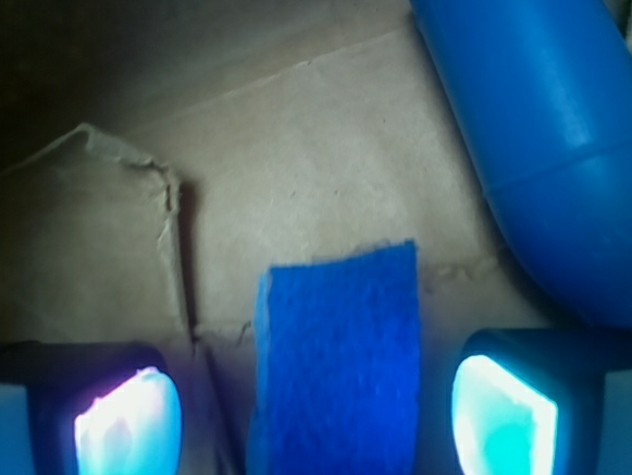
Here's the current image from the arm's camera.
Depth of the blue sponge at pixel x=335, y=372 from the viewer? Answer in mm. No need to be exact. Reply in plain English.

The image puts the blue sponge at pixel x=335, y=372 at a depth of 61 mm.

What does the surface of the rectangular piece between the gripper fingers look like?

It looks rough and fuzzy, like felt or a sponge.

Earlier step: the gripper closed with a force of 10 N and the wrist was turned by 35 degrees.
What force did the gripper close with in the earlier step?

The gripper closed with a force of 10 N.

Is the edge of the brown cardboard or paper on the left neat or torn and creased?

It is torn and creased.

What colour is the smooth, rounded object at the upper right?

It is blue.

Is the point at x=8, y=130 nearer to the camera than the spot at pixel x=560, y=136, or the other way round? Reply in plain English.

Looking at the spot at pixel x=560, y=136 and the point at x=8, y=130, what sits nearer the lens is the spot at pixel x=560, y=136.

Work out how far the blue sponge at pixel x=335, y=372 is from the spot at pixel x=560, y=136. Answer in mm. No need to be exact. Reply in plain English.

The vector from the blue sponge at pixel x=335, y=372 to the spot at pixel x=560, y=136 has a length of 54 mm.

